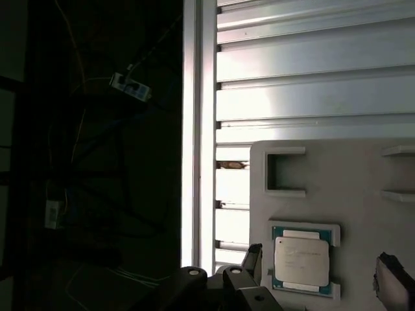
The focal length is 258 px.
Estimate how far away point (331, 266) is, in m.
0.21
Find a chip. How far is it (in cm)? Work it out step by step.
Pixel: (299, 260)
Opposite edges: (274, 259), (329, 263)
Size in the image = sqrt((329 - 274)^2 + (263 - 259)^2) = 55 px
Physical size: about 4.3 cm
Distance from the camera = focal length * physical size / size in the image = 258 * 4.3 / 55 = 20.2 cm
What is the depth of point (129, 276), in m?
1.12
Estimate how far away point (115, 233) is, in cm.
116.2
